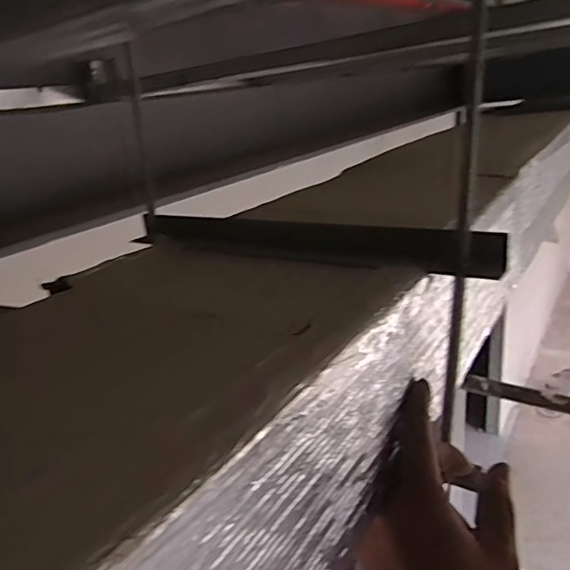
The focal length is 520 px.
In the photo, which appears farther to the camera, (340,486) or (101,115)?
(101,115)

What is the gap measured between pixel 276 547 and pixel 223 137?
2.173 ft

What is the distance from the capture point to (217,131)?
0.779 m

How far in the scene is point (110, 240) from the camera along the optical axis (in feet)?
1.669

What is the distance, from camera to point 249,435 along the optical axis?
7.38 inches

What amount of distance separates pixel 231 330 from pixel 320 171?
54.6cm

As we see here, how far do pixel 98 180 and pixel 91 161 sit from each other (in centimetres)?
2.3

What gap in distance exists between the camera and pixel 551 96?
146.0 centimetres

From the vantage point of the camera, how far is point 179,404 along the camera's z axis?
0.212m

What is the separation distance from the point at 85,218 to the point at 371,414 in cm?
46.7

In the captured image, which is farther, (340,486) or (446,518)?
(446,518)

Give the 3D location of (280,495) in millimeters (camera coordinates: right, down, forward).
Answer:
(-2, 86, 213)

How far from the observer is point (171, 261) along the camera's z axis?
403 millimetres

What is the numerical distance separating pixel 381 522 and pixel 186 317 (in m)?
0.176

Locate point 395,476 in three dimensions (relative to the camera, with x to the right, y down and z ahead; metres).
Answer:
(0.068, 0.120, 0.335)

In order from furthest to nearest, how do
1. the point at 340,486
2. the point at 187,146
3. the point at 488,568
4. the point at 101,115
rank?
the point at 187,146 → the point at 101,115 → the point at 488,568 → the point at 340,486

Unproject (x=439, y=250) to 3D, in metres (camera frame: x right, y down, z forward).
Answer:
(0.096, -0.021, 0.348)

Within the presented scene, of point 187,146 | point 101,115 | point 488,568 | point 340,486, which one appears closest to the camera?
point 340,486

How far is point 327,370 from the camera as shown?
0.233 m

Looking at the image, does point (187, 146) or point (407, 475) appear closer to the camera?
point (407, 475)

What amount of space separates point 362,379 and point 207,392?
92mm

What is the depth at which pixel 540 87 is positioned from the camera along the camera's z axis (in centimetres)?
146.9

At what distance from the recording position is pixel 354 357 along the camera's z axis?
25.8 centimetres
